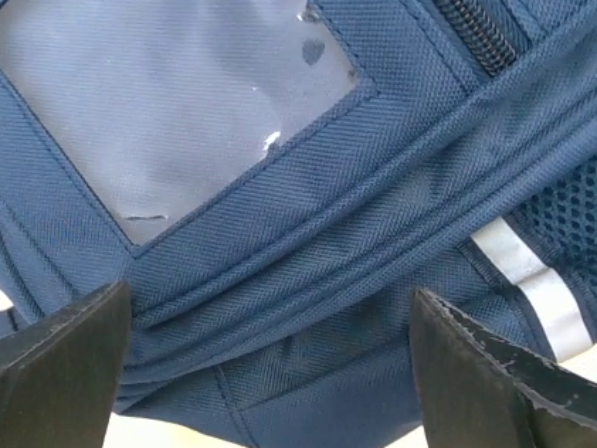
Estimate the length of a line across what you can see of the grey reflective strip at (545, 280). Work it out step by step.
Physical size ≈ 1.0 cm
Edges: (525, 295), (558, 272)
Size in pixels = sqrt((558 - 525)^2 + (295 - 272)^2) = 40 px
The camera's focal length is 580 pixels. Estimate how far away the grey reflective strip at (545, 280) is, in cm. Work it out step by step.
Distance = focal length * physical size / size in pixels = 580 * 1.0 / 40 = 14.5 cm
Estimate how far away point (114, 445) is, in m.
0.233
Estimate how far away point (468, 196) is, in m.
0.130
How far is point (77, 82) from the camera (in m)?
0.149
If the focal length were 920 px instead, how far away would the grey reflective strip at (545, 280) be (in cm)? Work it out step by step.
Distance = focal length * physical size / size in pixels = 920 * 1.0 / 40 = 23.0 cm
